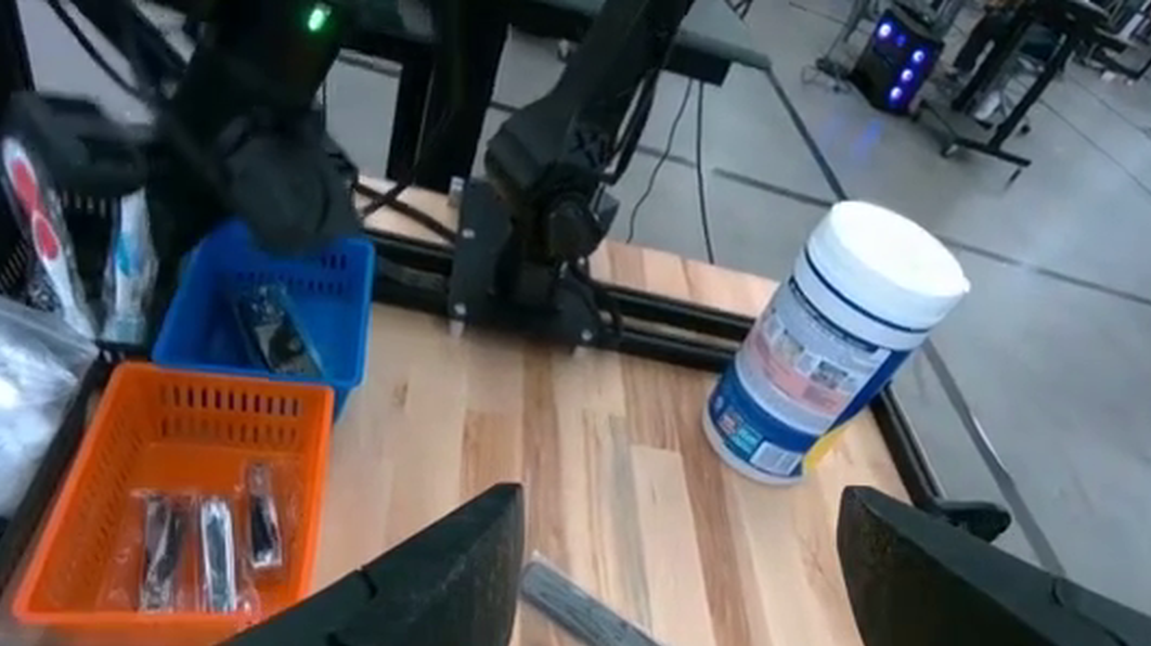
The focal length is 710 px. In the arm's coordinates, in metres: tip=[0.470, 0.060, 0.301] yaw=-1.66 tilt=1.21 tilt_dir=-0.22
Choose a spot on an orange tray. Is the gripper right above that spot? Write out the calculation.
Orange tray: pixel (185, 423)
Spot straight below the gripper: below the image
Offset right in the image ≈ -0.185 m
Offset up in the image ≈ 0.226 m
Image right, in the arm's axes = (cos(yaw), sin(yaw)) = (cos(-1.66), sin(-1.66)) = (-0.089, -0.996)
Image up, in the arm's axes = (-sin(yaw), cos(yaw)) = (0.996, -0.089)
Move = offset right × image right + offset up × image up = -0.185 × (-0.089, -0.996) + 0.226 × (0.996, -0.089) = (0.242, 0.164) m
New position = tip + move = (0.470, 0.060) + (0.242, 0.164) = (0.712, 0.224) m
Distance to move = √(0.242² + 0.164²) = 0.292 m
Lined up (within 0.02 m)? 0.292 ≥ 0.02, so no
